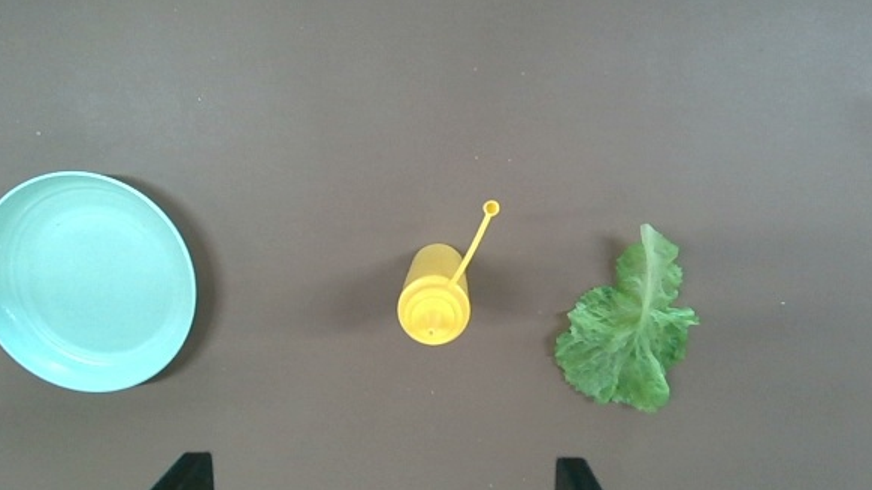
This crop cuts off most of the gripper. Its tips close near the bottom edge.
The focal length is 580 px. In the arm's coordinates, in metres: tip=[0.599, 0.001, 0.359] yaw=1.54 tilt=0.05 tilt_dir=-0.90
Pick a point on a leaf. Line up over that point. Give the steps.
Leaf: pixel (626, 337)
Where the gripper would land: (420, 302)
Error right in the picture ≈ 0.174 m
Error up in the picture ≈ -0.062 m
Picture right, in the arm's axes = (cos(yaw), sin(yaw)) = (cos(1.54), sin(1.54)) = (0.031, 1.000)
Picture up, in the arm's axes = (-sin(yaw), cos(yaw)) = (-1.000, 0.031)
Move = error right × picture right + error up × picture up = 0.174 × (0.031, 1.000) + (-0.062) × (-1.000, 0.031) = (0.067, 0.172) m
New position = tip + move = (0.599, 0.001) + (0.067, 0.172) = (0.666, 0.173) m
Length of the move = √(0.067² + 0.172²) = 0.185 m
Lined up before the move (within 0.02 m)? 0.185 ≥ 0.02, so no
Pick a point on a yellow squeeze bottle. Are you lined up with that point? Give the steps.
Yellow squeeze bottle: pixel (432, 304)
Where the gripper would land: (420, 302)
Error right in the picture ≈ 0.008 m
Error up in the picture ≈ -0.001 m
Picture right, in the arm's axes = (cos(yaw), sin(yaw)) = (cos(1.54), sin(1.54)) = (0.031, 1.000)
Picture up, in the arm's axes = (-sin(yaw), cos(yaw)) = (-1.000, 0.031)
Move = error right × picture right + error up × picture up = 0.008 × (0.031, 1.000) + (-0.001) × (-1.000, 0.031) = (0.001, 0.008) m
New position = tip + move = (0.599, 0.001) + (0.001, 0.008) = (0.600, 0.009) m
Length of the move = √(0.001² + 0.008²) = 0.008 m
Lined up (within 0.02 m)? 0.008 < 0.02, so yes
